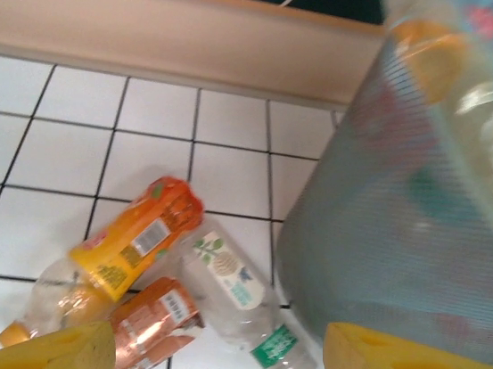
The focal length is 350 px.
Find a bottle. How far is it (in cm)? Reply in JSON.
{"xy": [236, 299], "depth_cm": 29.7}
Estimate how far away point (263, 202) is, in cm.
42.1
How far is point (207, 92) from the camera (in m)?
0.499
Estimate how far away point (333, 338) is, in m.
0.086
